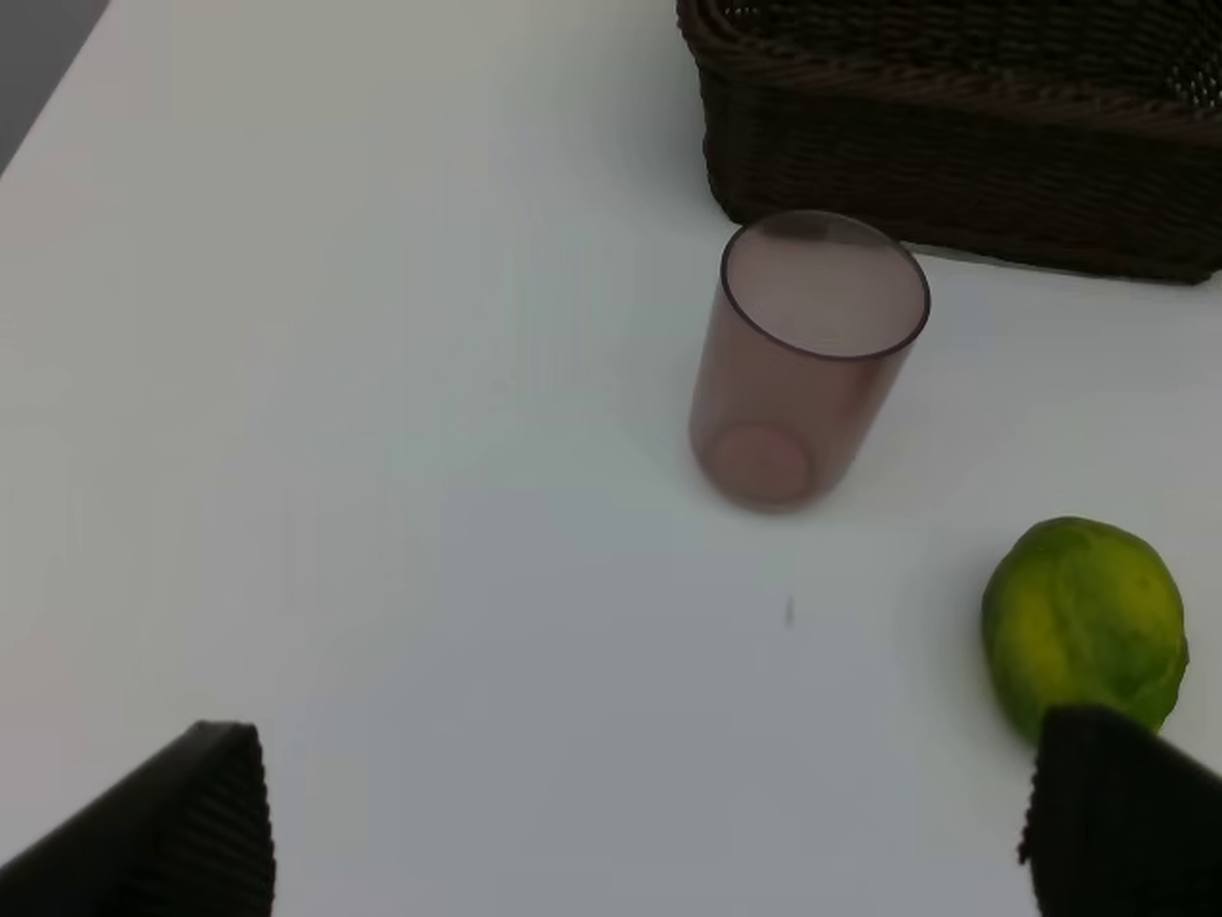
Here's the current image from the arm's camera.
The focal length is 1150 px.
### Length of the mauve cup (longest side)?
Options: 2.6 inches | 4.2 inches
4.2 inches

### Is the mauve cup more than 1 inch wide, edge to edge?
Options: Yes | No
Yes

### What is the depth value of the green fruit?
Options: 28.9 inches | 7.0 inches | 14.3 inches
14.3 inches

